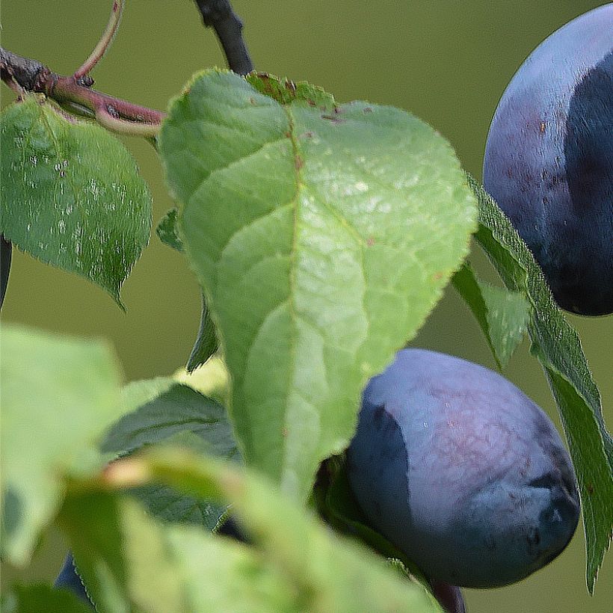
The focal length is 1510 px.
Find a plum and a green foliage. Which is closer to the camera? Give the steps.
Plum: at (461, 470), depth ~ 27.8 cm
Green foliage: at (309, 250), depth ~ 21.1 cm
Comparison: 21.1 < 27.8
Answer: green foliage
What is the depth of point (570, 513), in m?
0.283
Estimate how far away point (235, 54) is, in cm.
31.9
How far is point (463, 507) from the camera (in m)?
0.275
